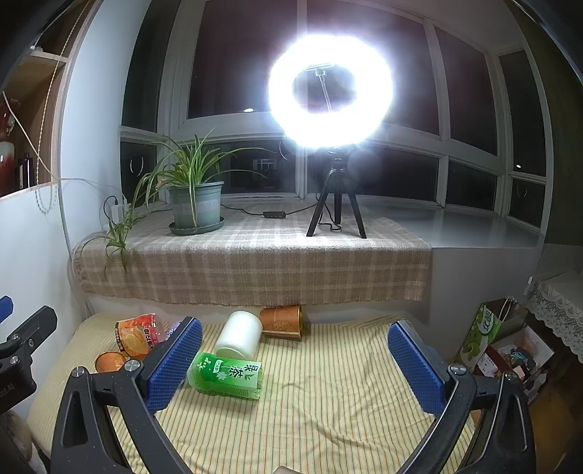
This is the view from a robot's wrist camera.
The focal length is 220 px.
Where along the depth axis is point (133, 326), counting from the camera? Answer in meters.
~0.332 m

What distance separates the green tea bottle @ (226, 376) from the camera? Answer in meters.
~0.289 m

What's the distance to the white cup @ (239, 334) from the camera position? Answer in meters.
~0.365 m

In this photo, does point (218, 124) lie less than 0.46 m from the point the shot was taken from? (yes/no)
No

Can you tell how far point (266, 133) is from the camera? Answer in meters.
~0.989 m

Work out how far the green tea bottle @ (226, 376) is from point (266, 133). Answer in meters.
~1.045 m

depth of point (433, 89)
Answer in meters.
~0.932 m

